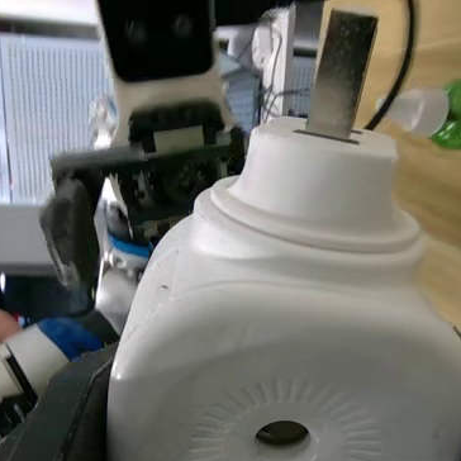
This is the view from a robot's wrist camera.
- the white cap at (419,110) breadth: 4cm
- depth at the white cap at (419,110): 32cm
